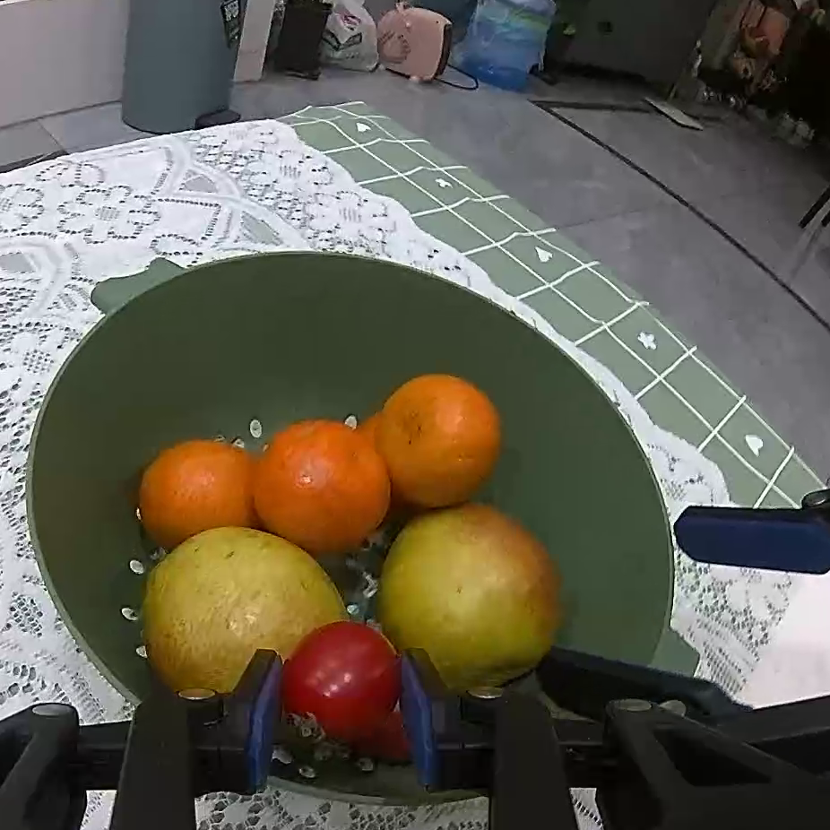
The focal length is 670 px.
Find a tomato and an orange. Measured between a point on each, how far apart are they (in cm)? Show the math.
Tomato: pixel (341, 675), depth: about 14.1 cm
Orange: pixel (322, 485), depth: about 20.4 cm
Difference in the image plane: about 4.3 cm
Depth difference = 20.4 - 14.1 = 6.3 cm
Total distance = sqrt(difference in the image plane^2 + depth difference^2) = sqrt(4.3^2 + 6.3^2) = 7.6 cm
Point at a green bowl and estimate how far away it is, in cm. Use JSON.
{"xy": [242, 347], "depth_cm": 24.8}
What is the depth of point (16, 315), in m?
0.299
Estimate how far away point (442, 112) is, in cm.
164.3
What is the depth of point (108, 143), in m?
1.188
